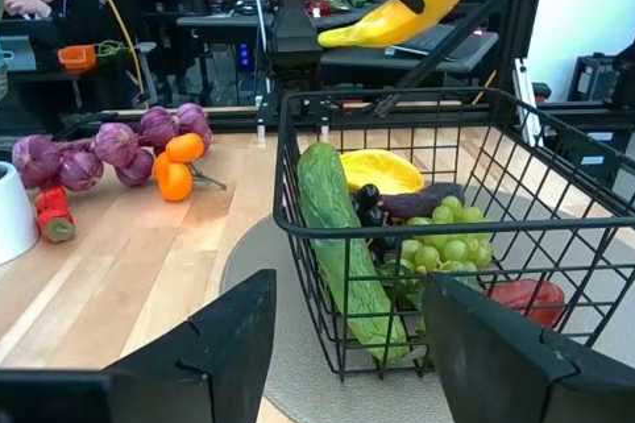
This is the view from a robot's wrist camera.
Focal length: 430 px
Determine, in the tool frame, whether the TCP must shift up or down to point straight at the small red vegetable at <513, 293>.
down
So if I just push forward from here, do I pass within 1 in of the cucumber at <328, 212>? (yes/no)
no
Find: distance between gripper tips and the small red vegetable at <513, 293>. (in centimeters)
about 21.1 cm
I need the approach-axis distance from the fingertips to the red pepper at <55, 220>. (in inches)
about 11.5 in
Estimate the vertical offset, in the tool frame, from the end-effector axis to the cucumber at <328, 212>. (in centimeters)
4.4 cm down
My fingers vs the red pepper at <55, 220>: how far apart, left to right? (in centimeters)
26.4 cm to the left
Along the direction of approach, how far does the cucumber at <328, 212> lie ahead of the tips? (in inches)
about 7.3 in
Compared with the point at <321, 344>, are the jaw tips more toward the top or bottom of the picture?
top
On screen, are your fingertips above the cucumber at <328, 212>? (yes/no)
no
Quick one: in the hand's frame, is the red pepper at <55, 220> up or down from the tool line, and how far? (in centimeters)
9.1 cm down
